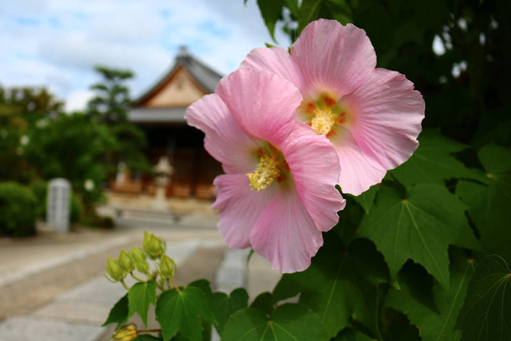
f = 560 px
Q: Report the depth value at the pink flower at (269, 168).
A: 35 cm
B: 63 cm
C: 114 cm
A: A: 35 cm
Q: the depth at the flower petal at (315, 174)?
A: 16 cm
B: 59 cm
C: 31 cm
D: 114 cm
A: C: 31 cm
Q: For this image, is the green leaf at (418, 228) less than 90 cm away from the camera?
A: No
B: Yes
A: B: Yes
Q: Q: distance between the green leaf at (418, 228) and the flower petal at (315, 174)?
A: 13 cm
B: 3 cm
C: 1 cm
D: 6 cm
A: A: 13 cm
